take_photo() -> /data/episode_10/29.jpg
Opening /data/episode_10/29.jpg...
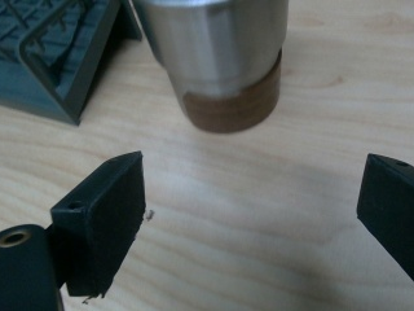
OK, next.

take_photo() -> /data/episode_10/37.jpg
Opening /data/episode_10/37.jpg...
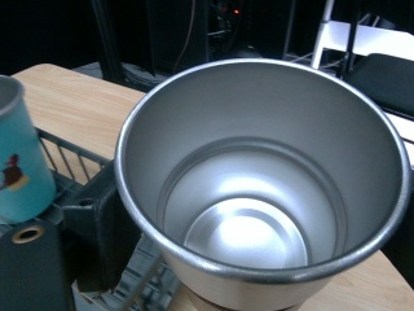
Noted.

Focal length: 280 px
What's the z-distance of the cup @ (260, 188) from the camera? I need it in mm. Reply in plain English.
Seen from the camera, the cup @ (260, 188) lies at a depth of 132mm.

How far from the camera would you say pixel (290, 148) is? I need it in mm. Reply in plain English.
The camera sees pixel (290, 148) at a depth of 114mm.

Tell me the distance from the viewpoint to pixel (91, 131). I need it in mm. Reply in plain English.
From the lens, pixel (91, 131) is about 445mm away.

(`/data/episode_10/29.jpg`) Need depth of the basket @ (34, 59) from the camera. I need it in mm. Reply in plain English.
The scene depth at the basket @ (34, 59) is 167mm.

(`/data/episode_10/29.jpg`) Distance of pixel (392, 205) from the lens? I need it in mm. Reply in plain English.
The range from the camera to pixel (392, 205) is 74mm.

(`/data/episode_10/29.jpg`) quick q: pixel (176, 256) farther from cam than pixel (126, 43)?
No

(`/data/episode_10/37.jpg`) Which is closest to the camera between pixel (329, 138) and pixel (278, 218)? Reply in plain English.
Of pixel (329, 138) and pixel (278, 218), the camera is closer to pixel (329, 138).

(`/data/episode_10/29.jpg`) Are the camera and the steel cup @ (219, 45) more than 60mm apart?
Yes

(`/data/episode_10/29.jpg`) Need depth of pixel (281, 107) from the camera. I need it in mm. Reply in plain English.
From the lens, pixel (281, 107) is about 172mm away.

